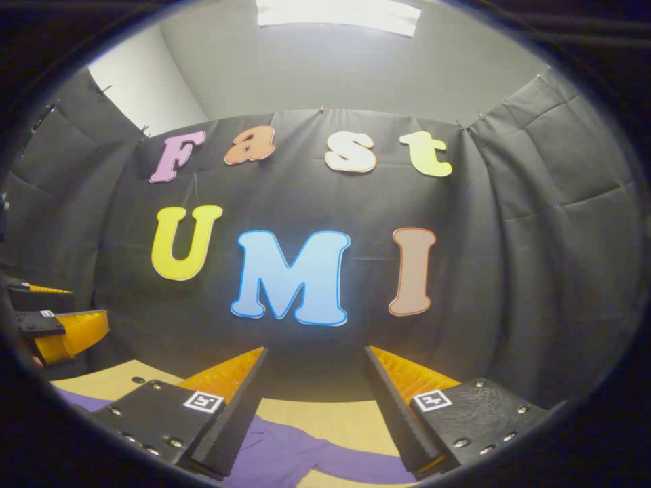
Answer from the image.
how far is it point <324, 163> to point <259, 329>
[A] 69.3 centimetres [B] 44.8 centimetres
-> [A]
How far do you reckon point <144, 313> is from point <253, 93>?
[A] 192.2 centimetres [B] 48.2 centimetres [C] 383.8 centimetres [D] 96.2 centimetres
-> [A]
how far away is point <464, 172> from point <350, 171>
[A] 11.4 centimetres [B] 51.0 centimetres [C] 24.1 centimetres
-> [B]
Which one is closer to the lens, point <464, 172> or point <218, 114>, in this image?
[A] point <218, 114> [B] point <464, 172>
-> [B]
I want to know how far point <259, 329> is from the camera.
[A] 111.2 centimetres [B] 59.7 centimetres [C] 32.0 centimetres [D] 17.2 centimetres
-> [B]
